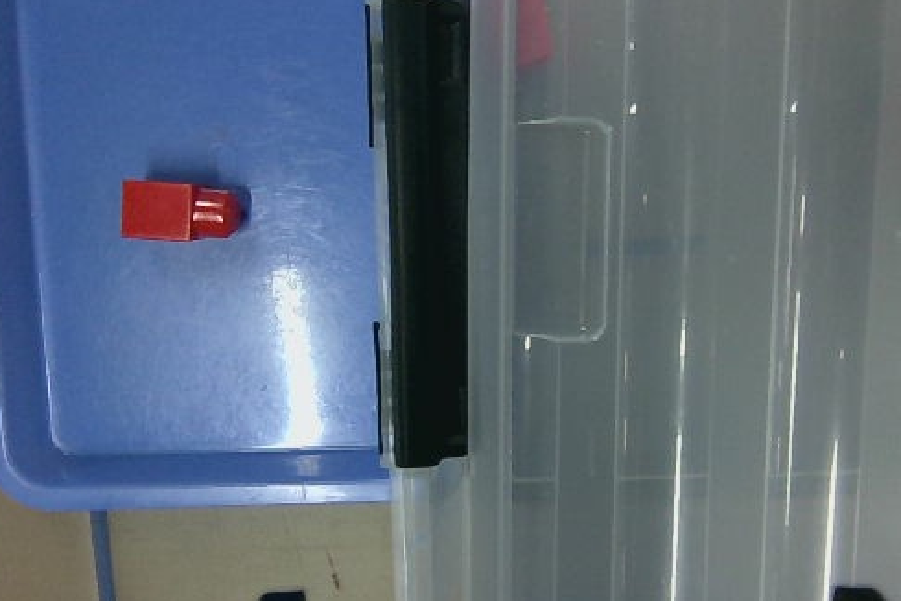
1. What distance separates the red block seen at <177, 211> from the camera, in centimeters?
Roughly 45.5 centimeters from the viewpoint.
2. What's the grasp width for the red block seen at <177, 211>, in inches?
1.2 inches or so.
